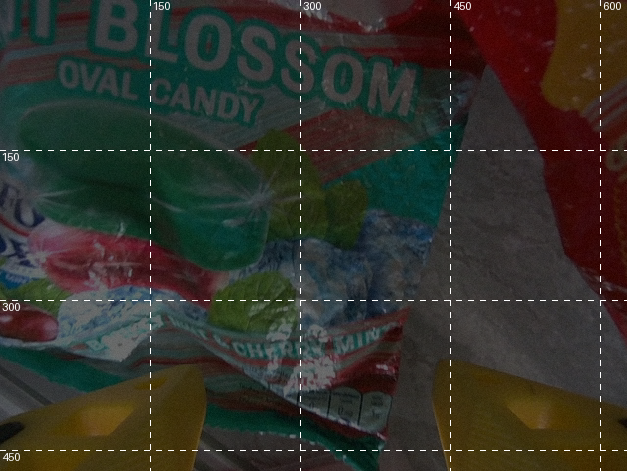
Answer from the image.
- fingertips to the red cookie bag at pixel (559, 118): 0.074 m
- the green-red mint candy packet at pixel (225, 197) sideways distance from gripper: left 0.018 m
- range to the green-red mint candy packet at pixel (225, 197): 0.075 m
